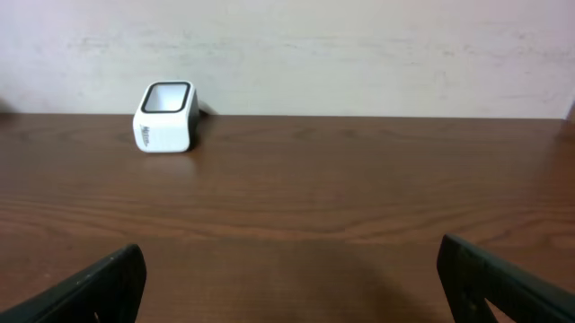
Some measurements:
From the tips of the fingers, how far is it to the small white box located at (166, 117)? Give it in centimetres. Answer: 41.8 cm from the fingertips.
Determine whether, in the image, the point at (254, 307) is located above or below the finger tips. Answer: In the image, the point at (254, 307) is below the finger tips.
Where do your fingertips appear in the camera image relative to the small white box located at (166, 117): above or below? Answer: The fingertips appear below the small white box located at (166, 117) in the camera image.
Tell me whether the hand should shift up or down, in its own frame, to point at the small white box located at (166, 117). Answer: Move the gripper down.
